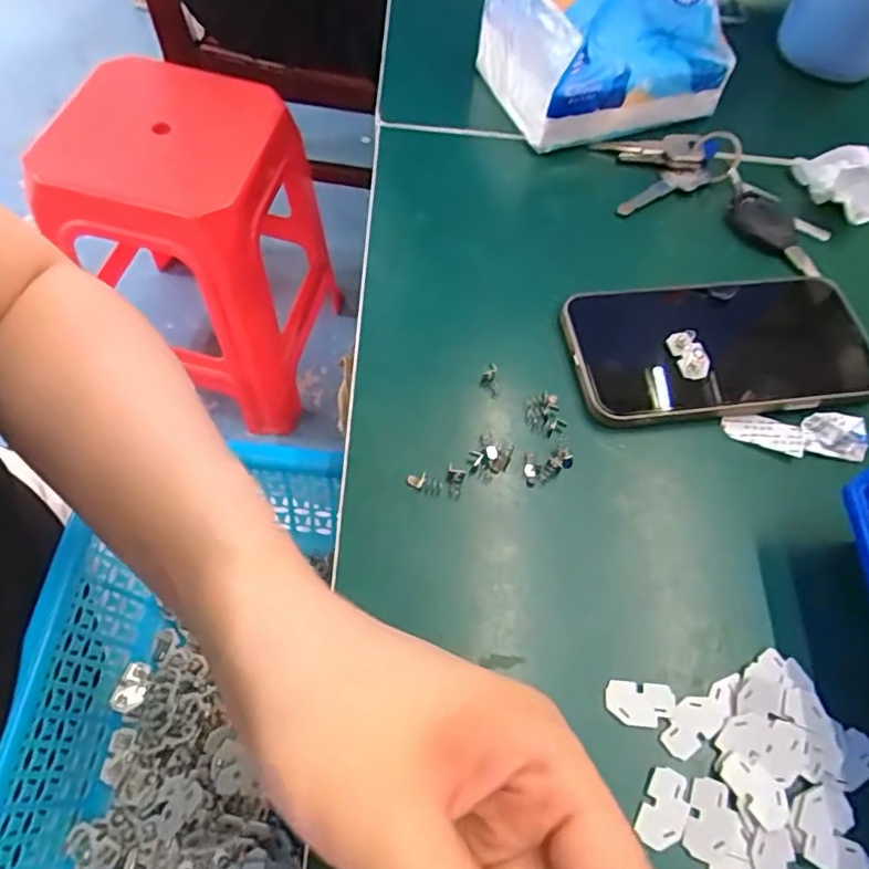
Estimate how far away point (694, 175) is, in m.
0.368
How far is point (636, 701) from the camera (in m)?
0.241
